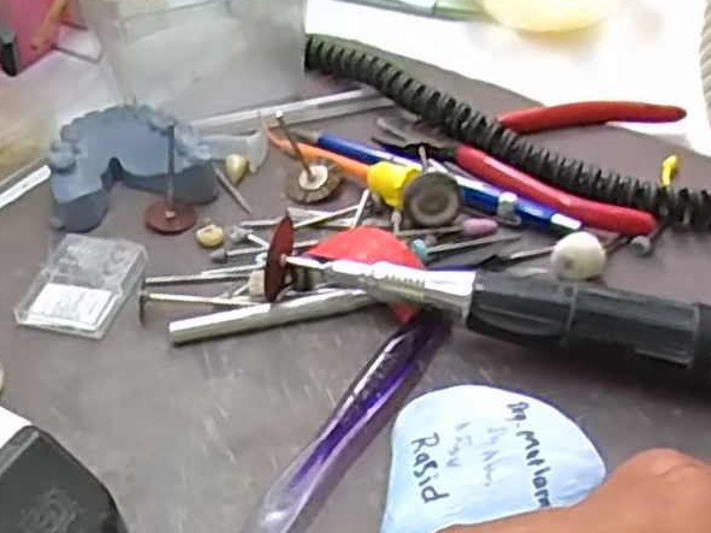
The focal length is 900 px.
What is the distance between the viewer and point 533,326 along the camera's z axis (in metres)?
0.30

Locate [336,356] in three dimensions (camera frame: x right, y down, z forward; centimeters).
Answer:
(-0.7, 3.1, 31.4)

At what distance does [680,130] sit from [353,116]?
0.488 feet

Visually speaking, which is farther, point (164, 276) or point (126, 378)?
point (164, 276)

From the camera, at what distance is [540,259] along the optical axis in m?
0.34

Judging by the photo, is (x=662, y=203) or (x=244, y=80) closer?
(x=662, y=203)

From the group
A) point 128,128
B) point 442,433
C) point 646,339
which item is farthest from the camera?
point 128,128

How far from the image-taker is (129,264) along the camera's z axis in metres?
0.34

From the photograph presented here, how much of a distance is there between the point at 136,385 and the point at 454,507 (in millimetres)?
122

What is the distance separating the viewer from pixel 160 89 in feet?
1.44

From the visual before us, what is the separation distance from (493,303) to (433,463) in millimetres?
68

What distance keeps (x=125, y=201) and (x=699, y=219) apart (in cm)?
23.4

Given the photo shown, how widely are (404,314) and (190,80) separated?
0.19m

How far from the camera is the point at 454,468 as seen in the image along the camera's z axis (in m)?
0.25

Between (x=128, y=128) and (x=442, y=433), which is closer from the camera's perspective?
(x=442, y=433)

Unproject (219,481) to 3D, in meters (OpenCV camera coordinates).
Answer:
(-0.042, 0.066, 0.277)

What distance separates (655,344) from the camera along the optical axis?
0.944ft

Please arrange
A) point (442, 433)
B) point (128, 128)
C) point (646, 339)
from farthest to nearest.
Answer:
point (128, 128), point (646, 339), point (442, 433)

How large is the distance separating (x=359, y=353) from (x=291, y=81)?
175mm

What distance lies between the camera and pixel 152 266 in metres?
0.35

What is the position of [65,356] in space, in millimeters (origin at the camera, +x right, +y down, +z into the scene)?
(-102, 32, 313)

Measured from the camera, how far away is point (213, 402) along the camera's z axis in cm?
29.9

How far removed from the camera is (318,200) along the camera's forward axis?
37.8cm
